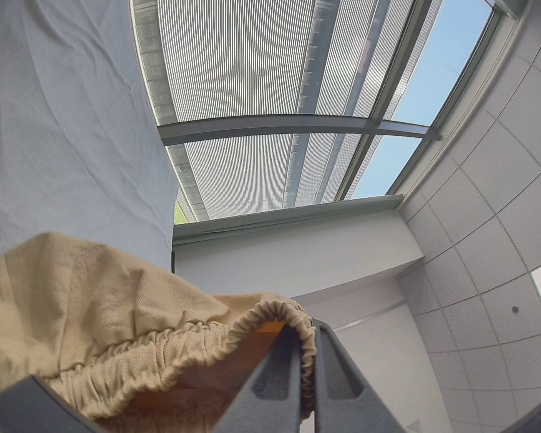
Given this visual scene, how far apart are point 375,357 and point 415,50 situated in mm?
3196

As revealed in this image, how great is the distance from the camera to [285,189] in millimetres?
1896

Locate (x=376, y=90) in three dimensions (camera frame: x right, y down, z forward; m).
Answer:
(0.794, -1.000, 1.255)

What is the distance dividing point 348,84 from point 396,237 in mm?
1873

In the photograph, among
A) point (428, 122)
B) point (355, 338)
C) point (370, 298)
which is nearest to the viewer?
point (428, 122)

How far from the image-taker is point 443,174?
1.627 m

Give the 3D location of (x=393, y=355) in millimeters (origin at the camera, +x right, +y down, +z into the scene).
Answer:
(1531, 1818, 1920)

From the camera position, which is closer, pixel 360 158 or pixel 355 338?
pixel 360 158

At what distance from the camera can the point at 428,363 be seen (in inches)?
67.32

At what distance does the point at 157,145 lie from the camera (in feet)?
3.537

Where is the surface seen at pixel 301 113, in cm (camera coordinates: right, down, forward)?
(21.7, -77.1, 137.7)

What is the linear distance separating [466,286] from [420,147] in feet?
5.302

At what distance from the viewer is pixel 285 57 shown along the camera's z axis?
1.010 m

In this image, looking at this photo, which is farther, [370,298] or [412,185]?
[370,298]

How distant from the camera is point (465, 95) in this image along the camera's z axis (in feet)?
3.774

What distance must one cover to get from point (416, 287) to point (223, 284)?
242.3cm

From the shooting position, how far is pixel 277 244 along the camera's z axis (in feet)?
6.657

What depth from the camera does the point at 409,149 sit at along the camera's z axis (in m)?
1.800

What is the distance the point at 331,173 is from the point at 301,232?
2.285 ft

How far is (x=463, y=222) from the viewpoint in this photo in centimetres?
143.5

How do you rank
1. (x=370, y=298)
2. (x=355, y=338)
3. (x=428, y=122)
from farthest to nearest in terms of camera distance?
1. (x=370, y=298)
2. (x=355, y=338)
3. (x=428, y=122)

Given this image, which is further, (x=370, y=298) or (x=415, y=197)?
(x=370, y=298)

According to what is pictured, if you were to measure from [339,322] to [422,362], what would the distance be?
134.7 cm
